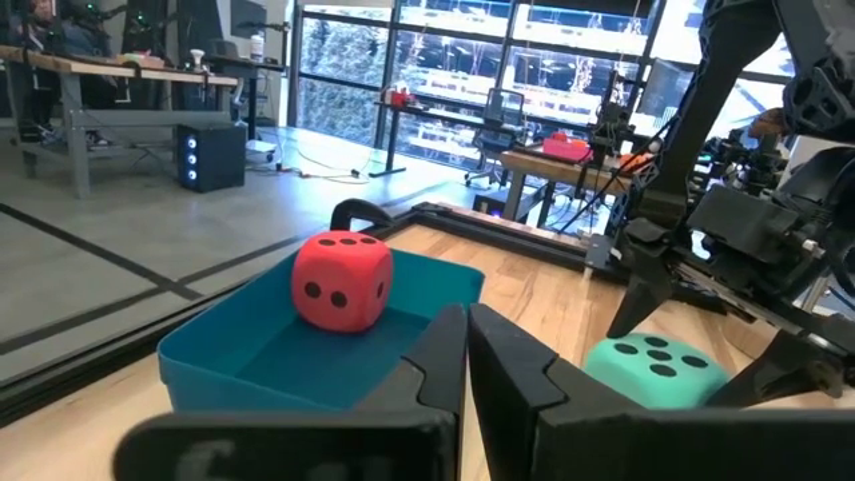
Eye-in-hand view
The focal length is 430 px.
Which way would a fan aimed from the turquoise die seen at (645, 365) at the red die seen at (342, 265) push the air, left or right as seen by the camera? Answer in JSON.
Answer: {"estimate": "left"}
In the camera view, does sliding the red die seen at (342, 265) away from the turquoise die seen at (645, 365) mean moving it right or left? Answer in JSON.
Answer: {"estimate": "left"}
